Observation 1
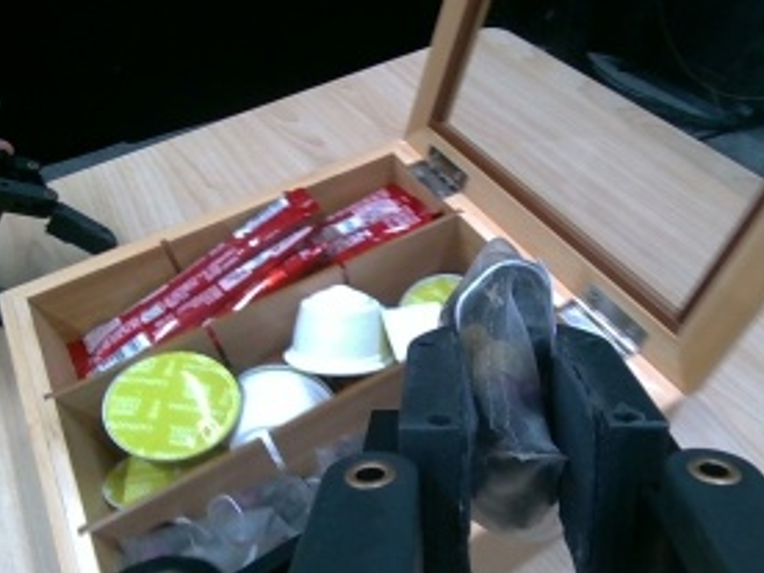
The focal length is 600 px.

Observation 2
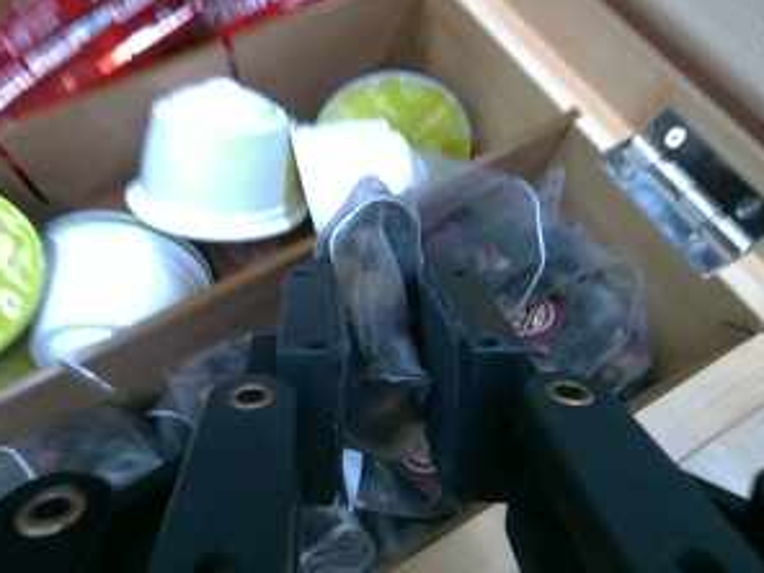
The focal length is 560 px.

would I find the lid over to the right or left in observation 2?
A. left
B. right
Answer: B. right
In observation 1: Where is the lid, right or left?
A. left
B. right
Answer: A. left
